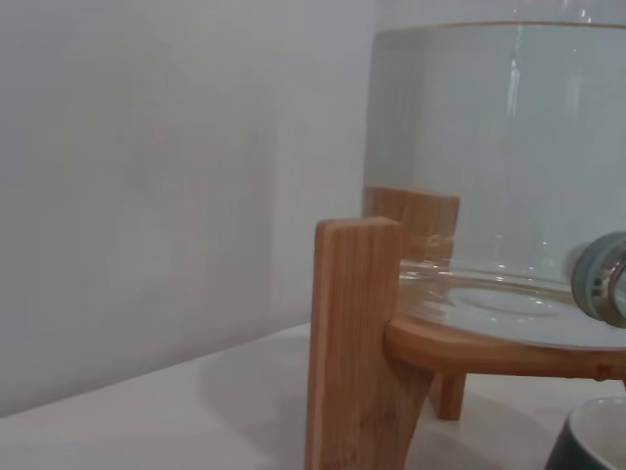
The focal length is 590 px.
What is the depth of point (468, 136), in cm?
22.1
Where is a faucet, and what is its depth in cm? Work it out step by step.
Location: (602, 279)
Opposite edges: (598, 238), (598, 319)
Apparent size = 319 - 238 = 81 px
Actual size: about 2.9 cm
Depth = focal length * actual size / apparent size = 590 * 2.9 / 81 = 21.1 cm
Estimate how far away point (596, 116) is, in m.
0.205
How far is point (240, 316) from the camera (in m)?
0.487
